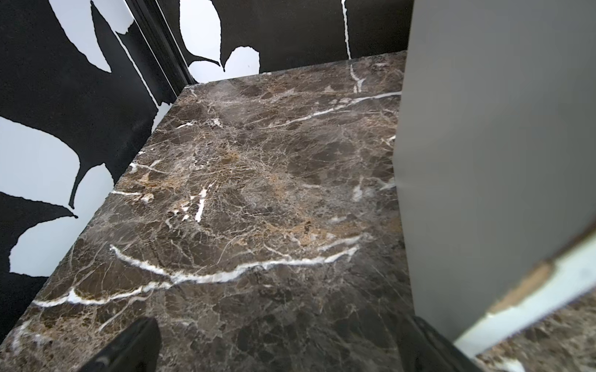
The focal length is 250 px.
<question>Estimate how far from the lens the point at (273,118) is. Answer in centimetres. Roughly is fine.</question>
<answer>Looks like 31 centimetres.</answer>
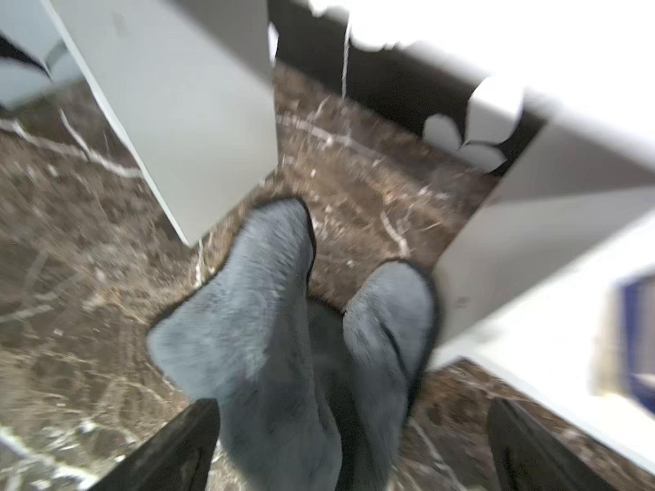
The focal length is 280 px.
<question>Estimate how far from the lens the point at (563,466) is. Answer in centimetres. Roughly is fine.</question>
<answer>Looks like 6 centimetres.</answer>
